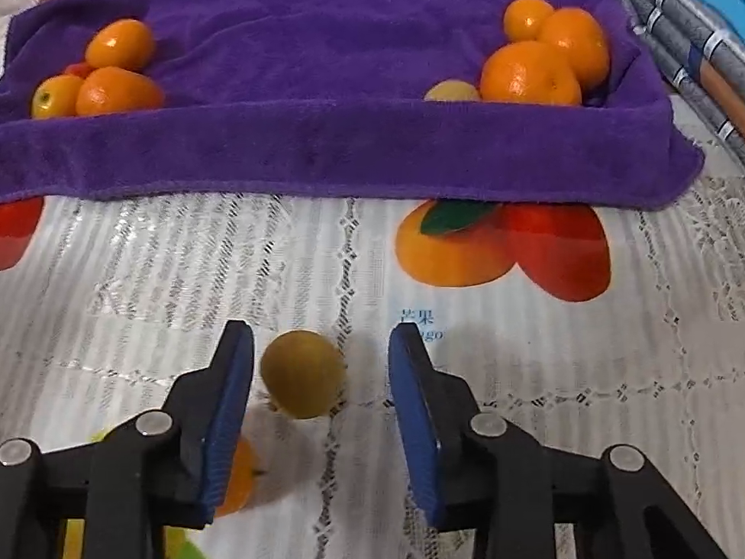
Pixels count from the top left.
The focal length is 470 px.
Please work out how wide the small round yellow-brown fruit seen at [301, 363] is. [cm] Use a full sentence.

To fit around the small round yellow-brown fruit seen at [301, 363], the fingers should spread 2.6 cm.

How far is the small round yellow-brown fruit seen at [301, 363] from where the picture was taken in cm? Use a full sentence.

The scene depth at the small round yellow-brown fruit seen at [301, 363] is 12.7 cm.

